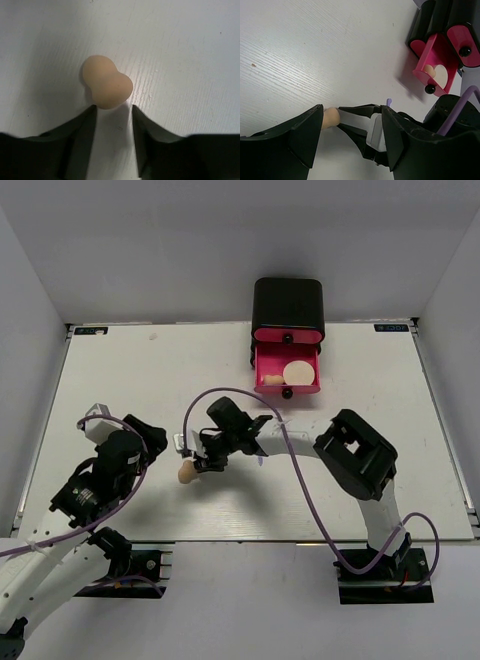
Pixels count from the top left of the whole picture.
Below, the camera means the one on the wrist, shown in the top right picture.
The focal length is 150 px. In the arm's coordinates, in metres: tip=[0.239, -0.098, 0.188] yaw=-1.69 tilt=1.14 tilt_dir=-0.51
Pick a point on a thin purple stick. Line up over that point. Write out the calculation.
Thin purple stick: pixel (388, 101)
Where the gripper would land: (297, 107)
Offset right in the picture ≈ 0.259 m
Offset up in the picture ≈ 0.017 m
Picture right, in the arm's axes = (cos(yaw), sin(yaw)) = (cos(-1.69), sin(-1.69)) = (-0.119, -0.993)
Picture up, in the arm's axes = (-sin(yaw), cos(yaw)) = (0.993, -0.119)
Move = offset right * picture right + offset up * picture up = 0.259 * (-0.119, -0.993) + 0.017 * (0.993, -0.119) = (-0.014, -0.259) m
New position = tip + move = (0.239, -0.098) + (-0.014, -0.259) = (0.225, -0.357) m
Length of the move = sqrt((-0.014)^2 + (-0.259)^2) = 0.259 m
Already lined up (within 0.02 m)? 0.259 >= 0.02, so no
